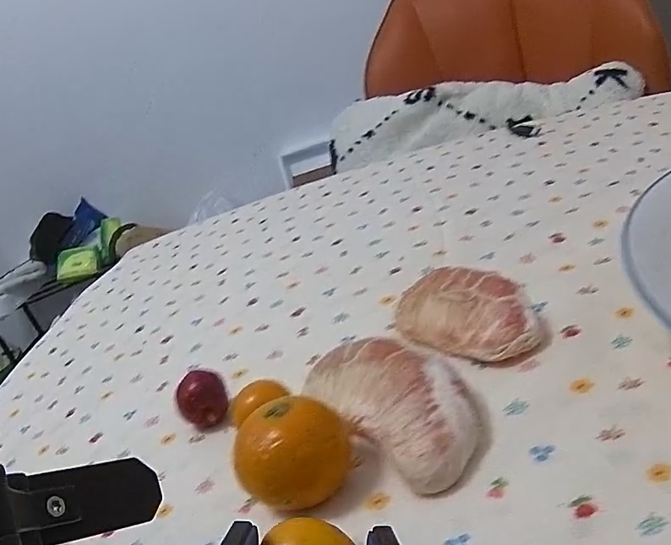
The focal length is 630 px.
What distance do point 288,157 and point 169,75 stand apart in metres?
0.434

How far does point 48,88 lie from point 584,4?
63.21 inches

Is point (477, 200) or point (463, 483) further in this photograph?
point (477, 200)

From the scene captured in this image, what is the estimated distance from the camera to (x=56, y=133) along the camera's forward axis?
6.135 feet

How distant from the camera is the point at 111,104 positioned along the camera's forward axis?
1.815 m

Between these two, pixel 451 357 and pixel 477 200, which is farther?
pixel 477 200

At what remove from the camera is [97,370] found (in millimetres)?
375

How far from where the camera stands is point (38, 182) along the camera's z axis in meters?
1.953

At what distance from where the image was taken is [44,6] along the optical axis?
1.685 m

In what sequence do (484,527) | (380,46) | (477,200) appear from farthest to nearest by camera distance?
(380,46)
(477,200)
(484,527)

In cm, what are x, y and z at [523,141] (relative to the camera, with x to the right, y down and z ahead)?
(14.5, -10.6, 47.3)

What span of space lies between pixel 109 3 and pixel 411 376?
71.79 inches

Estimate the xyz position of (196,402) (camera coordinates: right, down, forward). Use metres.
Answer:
(-0.059, 0.055, 0.261)

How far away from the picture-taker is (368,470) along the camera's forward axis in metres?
0.207

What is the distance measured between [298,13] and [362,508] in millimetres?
1667

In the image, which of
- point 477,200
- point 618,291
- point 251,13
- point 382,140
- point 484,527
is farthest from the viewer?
point 251,13

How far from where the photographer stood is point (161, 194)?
1928 mm

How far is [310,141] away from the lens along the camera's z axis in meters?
1.811

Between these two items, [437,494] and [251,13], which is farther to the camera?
[251,13]

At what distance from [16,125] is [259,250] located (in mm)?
1796

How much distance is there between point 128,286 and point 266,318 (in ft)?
0.685

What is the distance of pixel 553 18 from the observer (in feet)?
2.827

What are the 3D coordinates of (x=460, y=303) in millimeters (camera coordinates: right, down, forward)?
(50, 12, 252)
